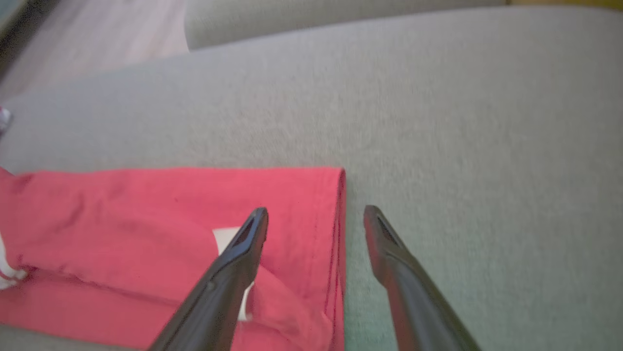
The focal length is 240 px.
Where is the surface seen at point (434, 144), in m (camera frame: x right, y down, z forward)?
(0.100, -0.041, 0.193)

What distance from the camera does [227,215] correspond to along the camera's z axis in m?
0.188

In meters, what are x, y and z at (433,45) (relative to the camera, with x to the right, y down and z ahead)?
(0.129, -0.158, 0.248)

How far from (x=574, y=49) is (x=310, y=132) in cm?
26.9

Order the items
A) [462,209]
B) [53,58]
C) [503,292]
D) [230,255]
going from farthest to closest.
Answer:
[53,58], [462,209], [503,292], [230,255]

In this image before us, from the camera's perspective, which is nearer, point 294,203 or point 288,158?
point 294,203

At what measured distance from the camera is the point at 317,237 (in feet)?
0.540

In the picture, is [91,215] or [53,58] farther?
[53,58]

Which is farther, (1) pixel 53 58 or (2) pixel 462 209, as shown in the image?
(1) pixel 53 58

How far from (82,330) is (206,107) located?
23.4 cm

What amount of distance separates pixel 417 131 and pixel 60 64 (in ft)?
6.461

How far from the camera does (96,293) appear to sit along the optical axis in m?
0.189

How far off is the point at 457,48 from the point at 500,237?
0.198 meters

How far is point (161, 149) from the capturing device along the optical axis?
0.251 m

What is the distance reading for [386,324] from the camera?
0.494 feet

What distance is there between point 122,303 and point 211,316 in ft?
0.590

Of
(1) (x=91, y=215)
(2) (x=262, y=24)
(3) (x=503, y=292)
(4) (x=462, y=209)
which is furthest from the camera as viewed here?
(2) (x=262, y=24)

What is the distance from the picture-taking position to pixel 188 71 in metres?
0.314

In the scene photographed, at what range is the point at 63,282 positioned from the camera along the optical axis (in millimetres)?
199

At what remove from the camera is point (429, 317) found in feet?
0.200

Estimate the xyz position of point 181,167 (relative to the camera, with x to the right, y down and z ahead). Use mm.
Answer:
(-123, -26, 225)

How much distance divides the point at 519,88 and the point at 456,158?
0.097 meters

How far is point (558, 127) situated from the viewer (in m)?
0.181
